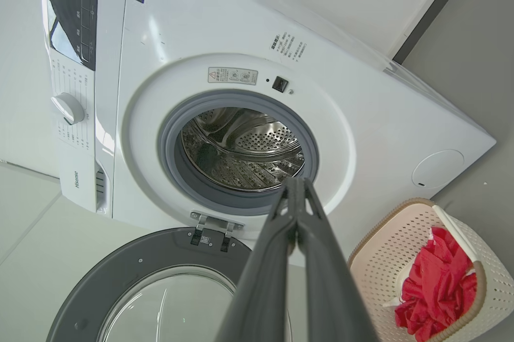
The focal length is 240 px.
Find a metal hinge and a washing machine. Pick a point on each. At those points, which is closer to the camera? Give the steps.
Metal hinge: pixel (209, 222), depth ≈ 63.3 cm
Washing machine: pixel (222, 98), depth ≈ 42.3 cm
Comparison: 42.3 < 63.3
Closer to the camera: washing machine
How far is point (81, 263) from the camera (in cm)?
105.4
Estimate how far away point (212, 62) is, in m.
0.380
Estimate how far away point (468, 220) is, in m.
0.519
